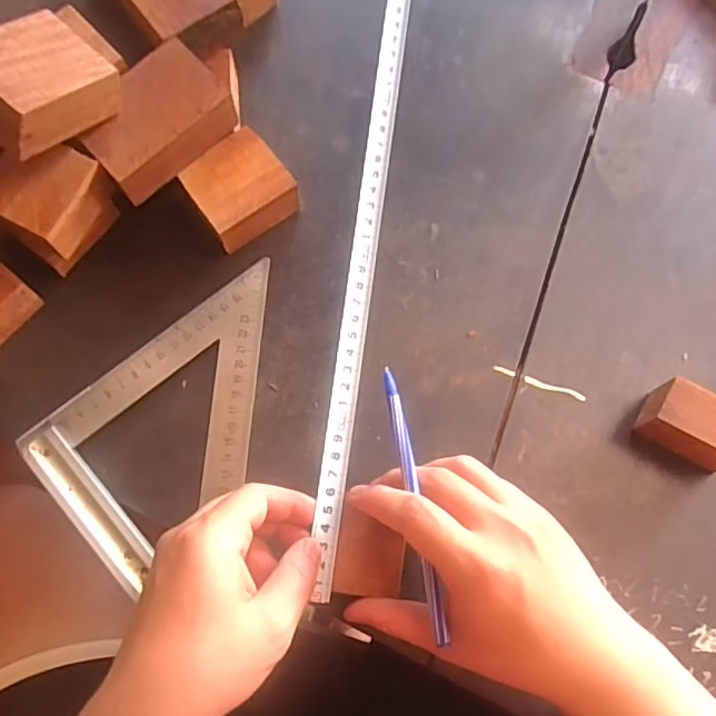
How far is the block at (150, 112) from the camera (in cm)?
37.8
